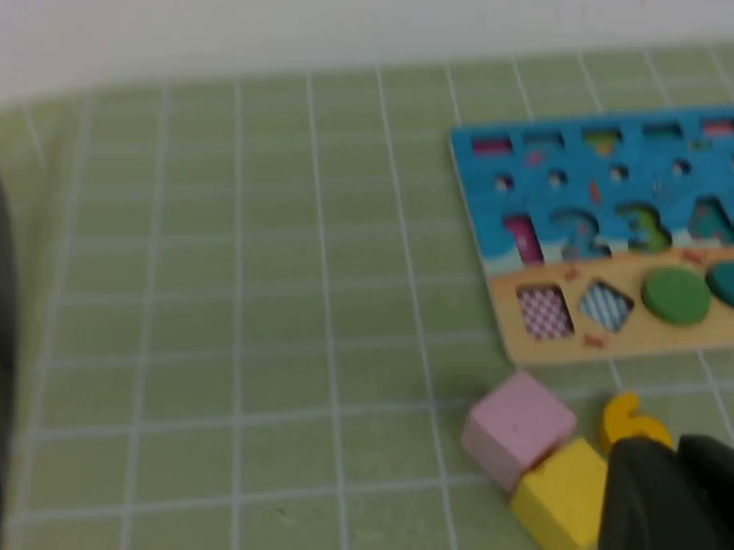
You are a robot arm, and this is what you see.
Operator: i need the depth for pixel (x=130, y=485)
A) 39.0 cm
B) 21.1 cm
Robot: A
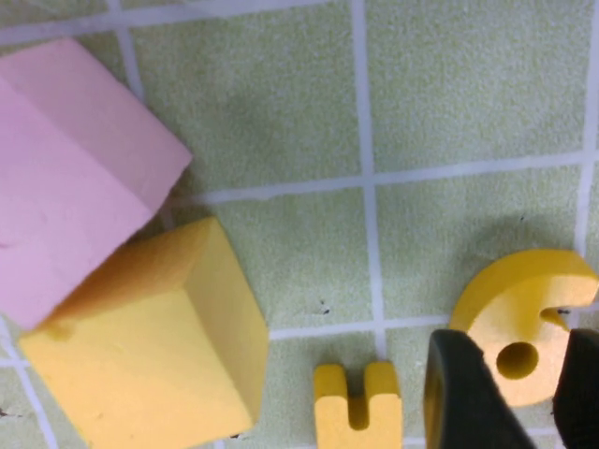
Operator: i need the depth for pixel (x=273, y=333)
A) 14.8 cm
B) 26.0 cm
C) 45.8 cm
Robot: A
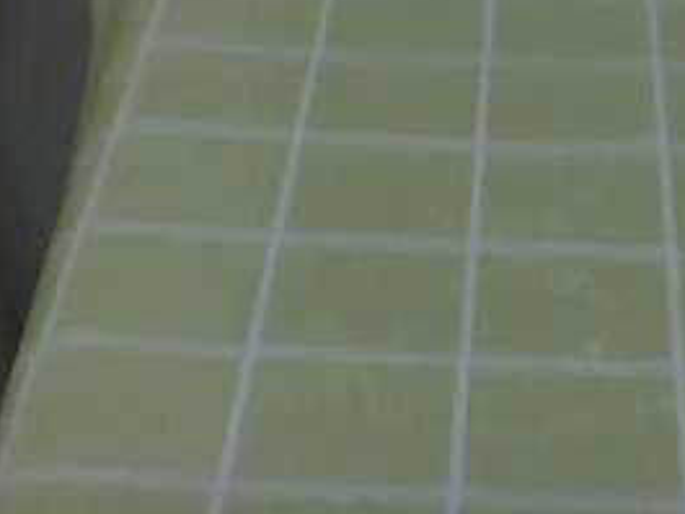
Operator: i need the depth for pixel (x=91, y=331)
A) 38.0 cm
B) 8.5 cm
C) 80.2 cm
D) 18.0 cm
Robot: A
